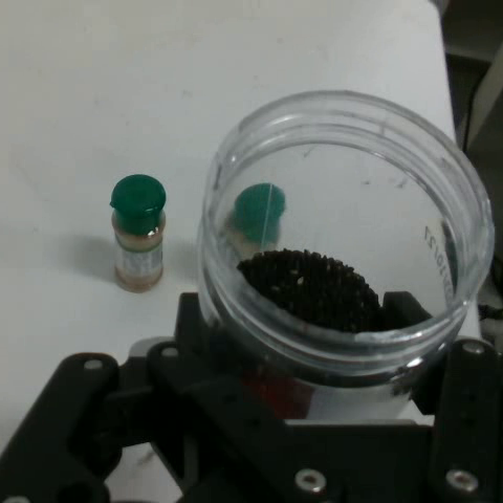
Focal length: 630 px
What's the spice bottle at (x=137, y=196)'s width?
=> 3.3 centimetres
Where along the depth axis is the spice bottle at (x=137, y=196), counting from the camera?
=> 41.9 centimetres
